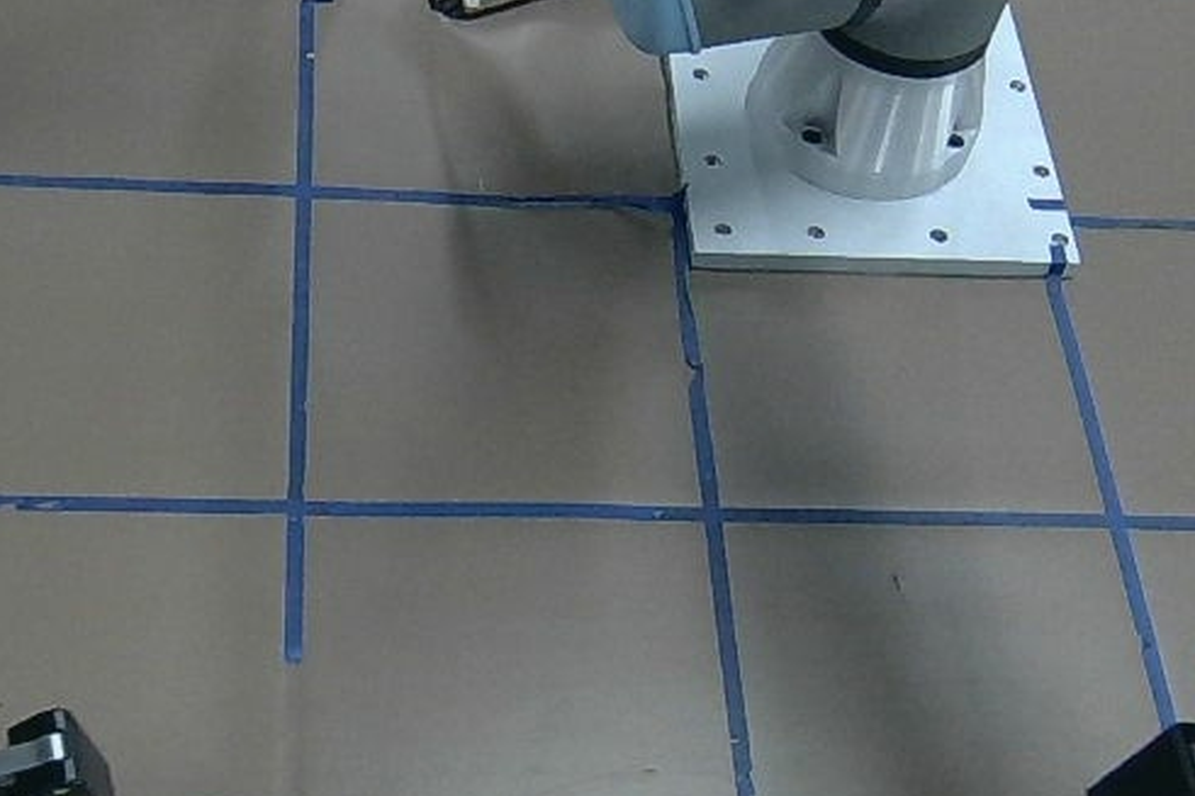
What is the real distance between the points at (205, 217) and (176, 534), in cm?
24.5
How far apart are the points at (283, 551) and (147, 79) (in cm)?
39.3
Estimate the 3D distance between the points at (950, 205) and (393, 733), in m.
0.525
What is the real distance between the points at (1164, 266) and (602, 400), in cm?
38.8
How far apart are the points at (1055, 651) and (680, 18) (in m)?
0.407
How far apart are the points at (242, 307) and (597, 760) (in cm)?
36.3
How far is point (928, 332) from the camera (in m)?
1.057
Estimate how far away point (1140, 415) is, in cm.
103.4
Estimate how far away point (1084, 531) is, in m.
0.989
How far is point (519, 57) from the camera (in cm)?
115.1
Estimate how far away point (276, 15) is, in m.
1.163
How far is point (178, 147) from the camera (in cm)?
110.2
